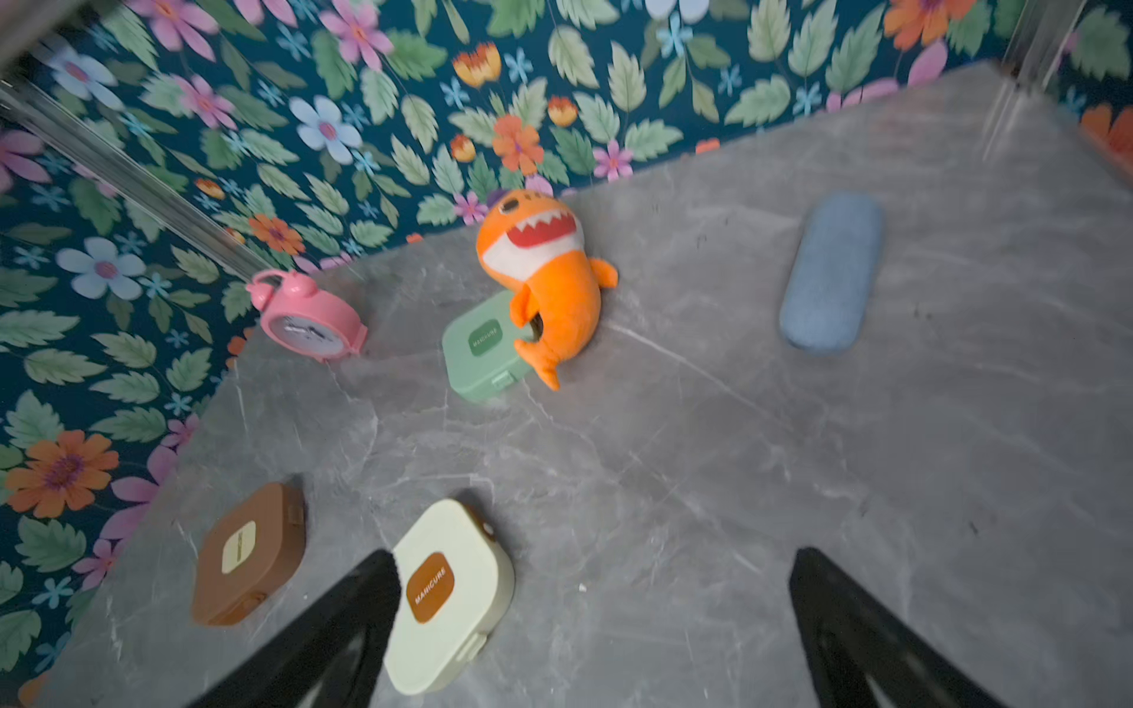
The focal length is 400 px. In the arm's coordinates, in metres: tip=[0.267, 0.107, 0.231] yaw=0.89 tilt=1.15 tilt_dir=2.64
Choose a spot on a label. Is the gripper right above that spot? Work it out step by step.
Label: at (431, 586)
Spot straight below the gripper: (705, 639)
Gap right in the image ≈ -0.208 m
Gap up in the image ≈ 0.035 m
Image right, in the arm's axes = (cos(yaw), sin(yaw)) = (cos(0.89), sin(0.89)) = (0.629, 0.777)
Image up, in the arm's axes = (-sin(yaw), cos(yaw)) = (-0.777, 0.629)
Move = gap right * image right + gap up * image up = -0.208 * (0.629, 0.777) + 0.035 * (-0.777, 0.629) = (-0.158, -0.140) m
New position = tip + move = (0.267, 0.107) + (-0.158, -0.140) = (0.109, -0.033) m
Distance to move = sqrt((-0.158)^2 + (-0.140)^2) = 0.211 m
Lined up (within 0.02 m)? 0.211 >= 0.02, so no
